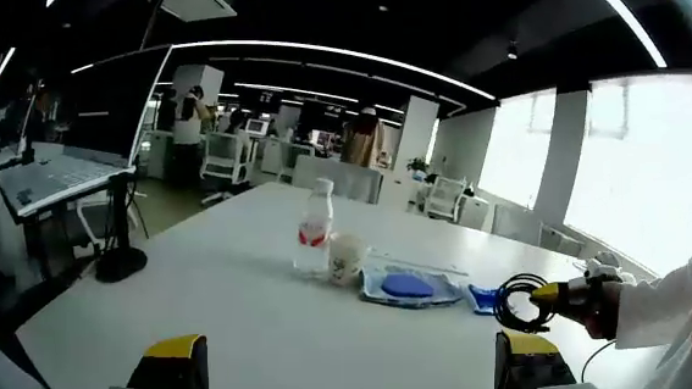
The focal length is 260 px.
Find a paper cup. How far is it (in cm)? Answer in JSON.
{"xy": [348, 250], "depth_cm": 43.3}
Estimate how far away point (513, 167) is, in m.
3.37
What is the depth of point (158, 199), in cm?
257.4
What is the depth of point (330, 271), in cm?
45.8
